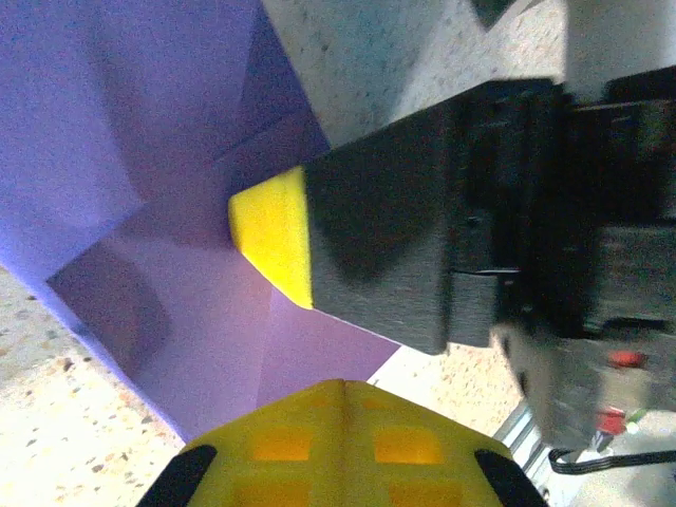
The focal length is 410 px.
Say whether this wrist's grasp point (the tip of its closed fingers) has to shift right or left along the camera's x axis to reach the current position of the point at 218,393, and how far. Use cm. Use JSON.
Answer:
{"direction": "left", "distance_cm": 4.0}

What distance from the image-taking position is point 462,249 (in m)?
0.10

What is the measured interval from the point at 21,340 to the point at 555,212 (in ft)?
0.41

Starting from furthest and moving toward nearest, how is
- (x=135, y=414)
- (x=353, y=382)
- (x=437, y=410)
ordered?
(x=437, y=410)
(x=135, y=414)
(x=353, y=382)

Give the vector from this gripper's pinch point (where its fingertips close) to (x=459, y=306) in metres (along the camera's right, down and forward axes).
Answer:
(0.029, -0.021, 0.007)

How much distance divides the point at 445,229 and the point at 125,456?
0.11 metres

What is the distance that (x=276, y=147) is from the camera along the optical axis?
0.431 feet

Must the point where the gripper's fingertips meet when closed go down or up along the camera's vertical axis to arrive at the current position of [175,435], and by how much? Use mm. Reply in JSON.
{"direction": "down", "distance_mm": 22}

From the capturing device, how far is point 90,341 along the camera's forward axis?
10.8cm

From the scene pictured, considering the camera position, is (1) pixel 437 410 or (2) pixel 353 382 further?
(1) pixel 437 410

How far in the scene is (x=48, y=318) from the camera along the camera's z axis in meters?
0.10

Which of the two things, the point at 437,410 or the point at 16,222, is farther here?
the point at 437,410

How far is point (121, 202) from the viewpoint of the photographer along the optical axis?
107 millimetres

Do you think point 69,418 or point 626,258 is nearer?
point 626,258

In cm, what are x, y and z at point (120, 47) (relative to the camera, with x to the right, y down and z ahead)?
(-5.4, -5.2, 10.2)

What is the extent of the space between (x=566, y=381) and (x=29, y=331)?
119 mm

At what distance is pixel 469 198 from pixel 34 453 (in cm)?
12.6

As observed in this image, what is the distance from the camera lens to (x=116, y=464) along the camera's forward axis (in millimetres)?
116

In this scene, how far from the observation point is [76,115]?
98 mm

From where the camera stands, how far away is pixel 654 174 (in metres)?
0.06

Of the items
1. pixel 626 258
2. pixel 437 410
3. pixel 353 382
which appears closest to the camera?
pixel 626 258

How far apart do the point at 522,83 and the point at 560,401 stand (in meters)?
0.07

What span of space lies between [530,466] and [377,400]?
0.869ft

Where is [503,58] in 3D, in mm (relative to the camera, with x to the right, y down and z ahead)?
(79, -93, 195)

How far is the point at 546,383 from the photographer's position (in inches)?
3.00

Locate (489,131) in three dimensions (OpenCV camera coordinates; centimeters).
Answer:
(3.4, -2.7, 9.0)

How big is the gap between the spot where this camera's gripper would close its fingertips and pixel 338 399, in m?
0.01
